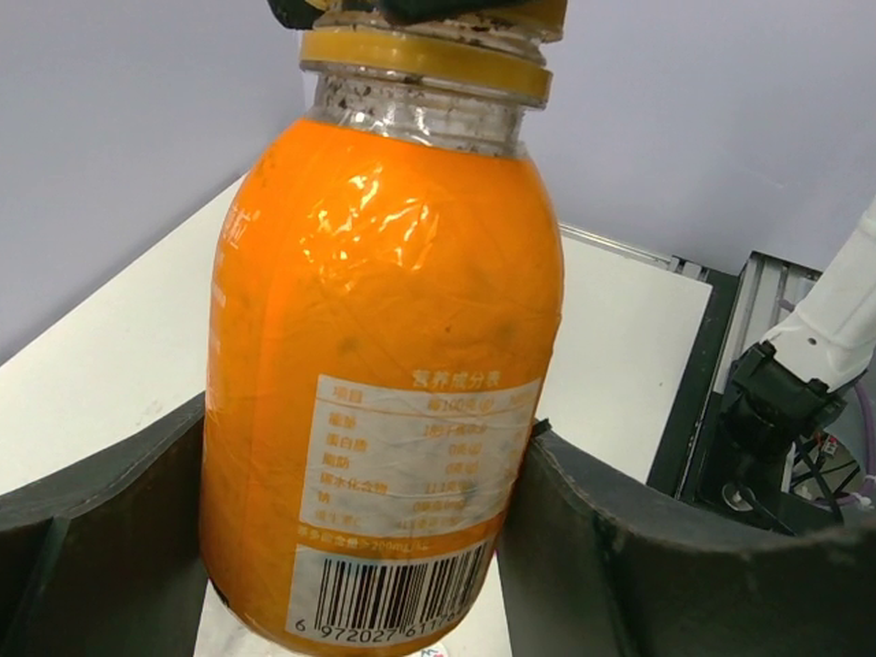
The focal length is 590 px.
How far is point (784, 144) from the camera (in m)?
0.682
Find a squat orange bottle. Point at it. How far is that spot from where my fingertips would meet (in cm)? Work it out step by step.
Where the fingertips would meet: pixel (358, 403), depth ≈ 14.9 cm
Squat orange bottle: pixel (388, 270), depth ≈ 7.9 cm
Ahead = object depth − fingertip depth = 7.9 − 14.9 = -7.0 cm
Right of the fingertips ≈ 0.6 cm
Down from the fingertips ≈ -2.6 cm
Total distance = √(ahead² + right² + down²) = √((-7.0)² + 0.6² + (-2.6)²) = 7.5 cm
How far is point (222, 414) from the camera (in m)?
0.097
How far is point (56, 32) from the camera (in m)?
0.619
